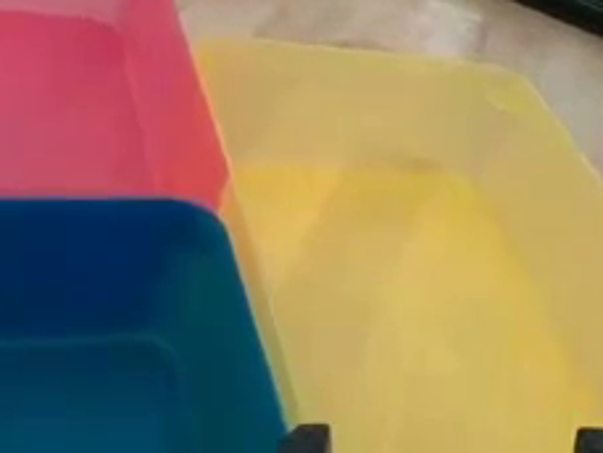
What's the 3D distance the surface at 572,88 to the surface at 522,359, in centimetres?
30.0
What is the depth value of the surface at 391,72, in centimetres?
45.4
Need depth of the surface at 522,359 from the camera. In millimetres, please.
393
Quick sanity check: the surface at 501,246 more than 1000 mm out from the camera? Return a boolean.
False
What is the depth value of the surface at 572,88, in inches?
24.6
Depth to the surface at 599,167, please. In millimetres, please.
548
